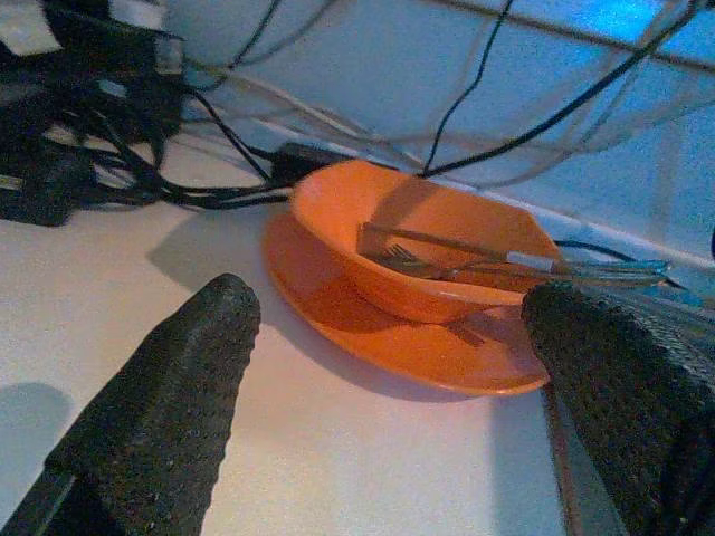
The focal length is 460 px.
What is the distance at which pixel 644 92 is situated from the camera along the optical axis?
1.302 feet

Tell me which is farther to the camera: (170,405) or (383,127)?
(383,127)

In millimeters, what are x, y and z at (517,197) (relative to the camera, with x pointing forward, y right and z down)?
(481, 167, -77)

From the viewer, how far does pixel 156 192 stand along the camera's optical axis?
368mm

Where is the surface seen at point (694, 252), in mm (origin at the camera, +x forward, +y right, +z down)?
(458, 340, -17)

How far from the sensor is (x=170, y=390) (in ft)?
0.215

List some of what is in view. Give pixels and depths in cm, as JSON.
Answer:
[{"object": "orange bowl", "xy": [430, 250], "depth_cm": 34.7}]

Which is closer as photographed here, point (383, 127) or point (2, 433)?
point (2, 433)

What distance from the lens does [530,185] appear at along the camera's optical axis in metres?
0.472

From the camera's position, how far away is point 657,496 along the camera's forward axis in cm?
6.3

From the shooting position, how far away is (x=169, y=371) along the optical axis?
6.8cm

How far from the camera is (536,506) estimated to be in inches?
8.10

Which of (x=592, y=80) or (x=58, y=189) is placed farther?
(x=592, y=80)

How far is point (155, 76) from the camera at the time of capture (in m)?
0.459

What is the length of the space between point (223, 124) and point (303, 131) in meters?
0.085

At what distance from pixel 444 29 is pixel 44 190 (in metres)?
0.357

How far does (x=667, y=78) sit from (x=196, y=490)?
0.475 meters

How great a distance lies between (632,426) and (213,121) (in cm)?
53.4
